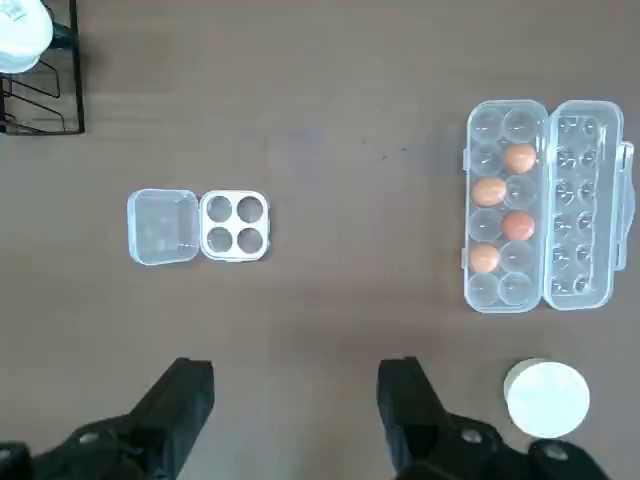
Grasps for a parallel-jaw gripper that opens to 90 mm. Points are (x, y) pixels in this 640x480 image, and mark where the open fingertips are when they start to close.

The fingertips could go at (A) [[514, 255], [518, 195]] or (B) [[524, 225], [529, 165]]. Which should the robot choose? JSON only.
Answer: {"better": "A", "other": "finger_hits_object"}

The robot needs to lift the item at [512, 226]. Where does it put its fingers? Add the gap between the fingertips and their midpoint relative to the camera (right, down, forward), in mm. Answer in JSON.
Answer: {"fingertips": [[512, 248], [516, 202]], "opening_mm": 67, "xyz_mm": [280, -27, 563]}

